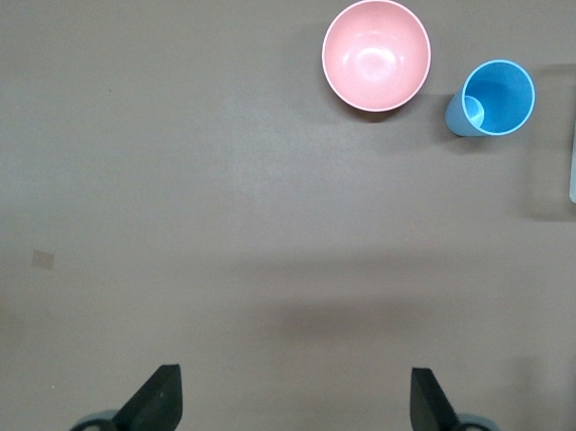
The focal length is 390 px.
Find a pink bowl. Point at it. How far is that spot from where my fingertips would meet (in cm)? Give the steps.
Where the fingertips would meet: at (299, 376), depth ~ 16.4 cm
Pink bowl: at (375, 43), depth ~ 51.6 cm
Forward = object depth - fingertip depth = 51.6 - 16.4 = 35.2 cm
Right of the fingertips ~ 7.8 cm
Down from the fingertips ~ -31.3 cm
Total distance = sqrt(forward**2 + right**2 + down**2) = sqrt(35.2**2 + 7.8**2 + (-31.3)**2) = 47.7 cm
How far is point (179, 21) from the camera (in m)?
0.528
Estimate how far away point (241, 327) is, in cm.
57.5
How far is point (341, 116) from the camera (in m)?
0.545
